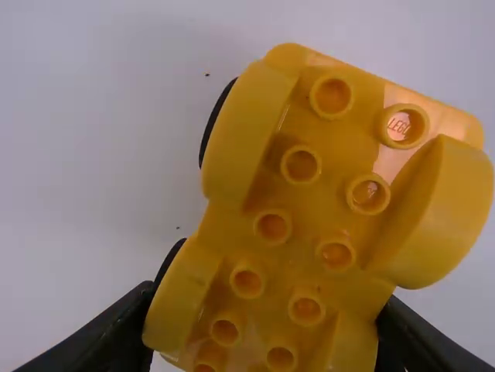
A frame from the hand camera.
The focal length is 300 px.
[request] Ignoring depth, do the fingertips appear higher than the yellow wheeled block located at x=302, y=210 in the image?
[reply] No.
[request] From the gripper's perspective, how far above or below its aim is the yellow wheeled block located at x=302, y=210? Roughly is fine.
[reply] 37 millimetres up.
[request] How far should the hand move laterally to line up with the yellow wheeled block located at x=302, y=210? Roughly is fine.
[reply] 11 millimetres right.
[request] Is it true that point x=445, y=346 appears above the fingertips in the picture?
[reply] No.
